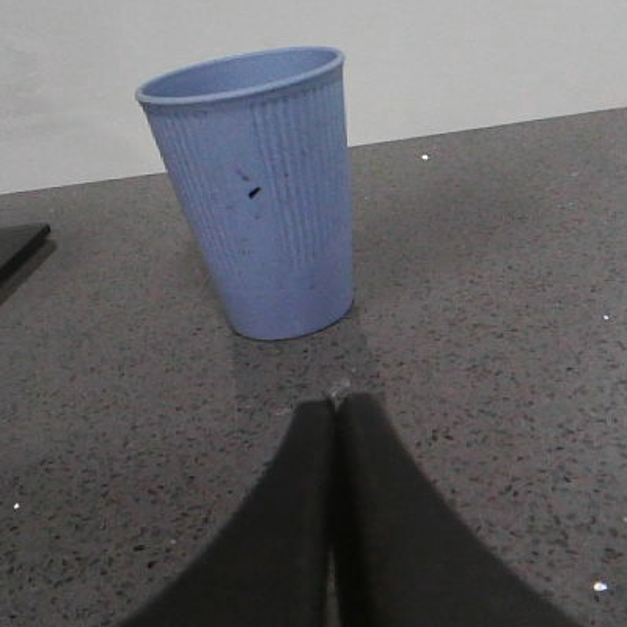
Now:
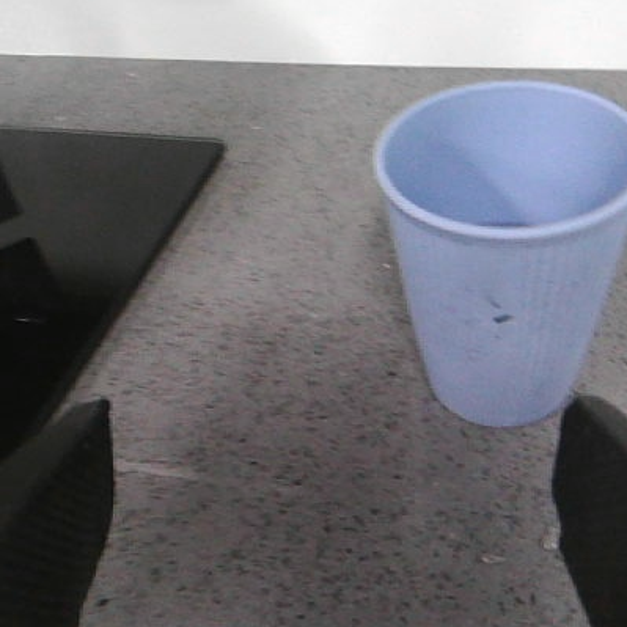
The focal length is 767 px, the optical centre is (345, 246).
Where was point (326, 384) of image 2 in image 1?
[137, 346]
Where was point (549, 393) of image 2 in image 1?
[323, 290]
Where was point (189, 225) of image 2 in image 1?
[14, 282]
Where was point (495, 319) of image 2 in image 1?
[249, 195]
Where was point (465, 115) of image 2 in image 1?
[221, 80]
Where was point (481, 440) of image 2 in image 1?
[276, 349]
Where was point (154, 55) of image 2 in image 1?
out of view
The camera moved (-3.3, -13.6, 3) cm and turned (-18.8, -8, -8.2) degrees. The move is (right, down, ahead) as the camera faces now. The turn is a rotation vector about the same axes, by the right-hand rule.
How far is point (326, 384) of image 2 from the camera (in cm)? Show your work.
Match in image 1: (137, 346)
Lens distortion: small
With the camera's turn undone = (137, 346) rotated by (18.8, 8, 8.2) degrees = (253, 70)
Parallax in y = 70 − 384 = -314 px
Pixels from centre = 70 − 246 = -176 px
Depth = (focal length × move down − pixels from centre × move ahead) / parallax = (767 × (-13.6) − (-176) × 3) / (-314) = (-10431.2 − (-528)) / (-314) = -9903.2 / (-314) = 31.5 cm
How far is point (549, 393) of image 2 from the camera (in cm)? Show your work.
Match in image 1: (323, 290)
Lens distortion: small
With the camera's turn undone = (323, 290) rotated by (18.8, 8, 8.2) degrees = (445, 37)
Parallax in y = 37 − 393 = -356 px
Pixels from centre = 37 − 246 = -209 px
Depth = (focal length × move down − pixels from centre × move ahead) / parallax = (767 × (-13.6) − (-209) × 3) / (-356) = (-10431.2 − (-627)) / (-356) = -9804.2 / (-356) = 27.5 cm
